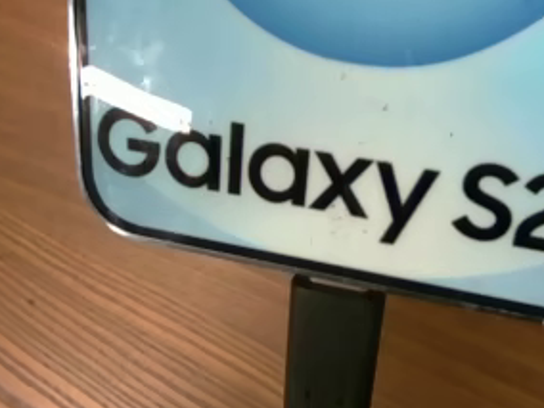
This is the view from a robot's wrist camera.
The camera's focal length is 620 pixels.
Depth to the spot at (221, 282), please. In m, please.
~0.405 m
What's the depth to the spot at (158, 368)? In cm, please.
~41.2 cm
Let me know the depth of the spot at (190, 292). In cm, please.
~41.2 cm
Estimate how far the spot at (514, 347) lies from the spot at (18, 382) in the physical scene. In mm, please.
~340 mm
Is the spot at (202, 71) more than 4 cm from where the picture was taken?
Yes
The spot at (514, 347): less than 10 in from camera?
No
